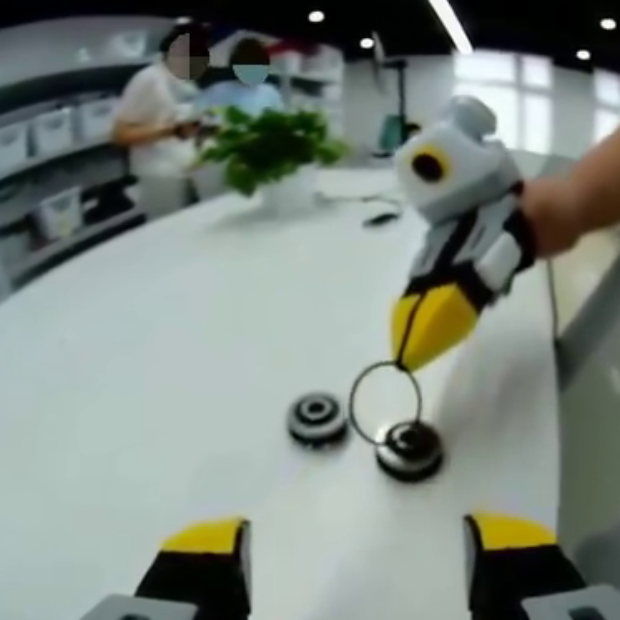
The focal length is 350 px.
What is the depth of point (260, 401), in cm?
27.1
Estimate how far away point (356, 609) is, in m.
0.141
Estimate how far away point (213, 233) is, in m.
0.752
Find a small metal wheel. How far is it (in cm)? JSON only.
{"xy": [318, 423], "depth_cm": 22.6}
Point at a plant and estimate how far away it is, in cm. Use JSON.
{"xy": [263, 148], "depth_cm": 69.8}
